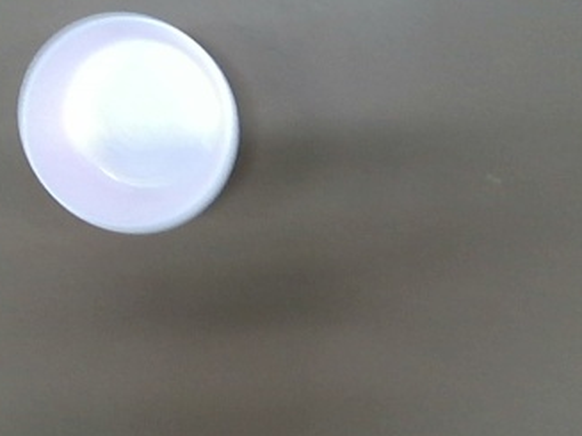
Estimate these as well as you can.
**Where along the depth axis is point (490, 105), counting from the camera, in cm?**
41.8 cm

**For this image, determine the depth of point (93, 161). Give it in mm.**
414 mm

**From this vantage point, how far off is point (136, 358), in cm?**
45.5 cm

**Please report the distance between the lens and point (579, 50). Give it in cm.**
41.1 cm

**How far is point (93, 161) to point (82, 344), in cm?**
12.6 cm

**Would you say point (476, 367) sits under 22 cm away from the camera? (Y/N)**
N

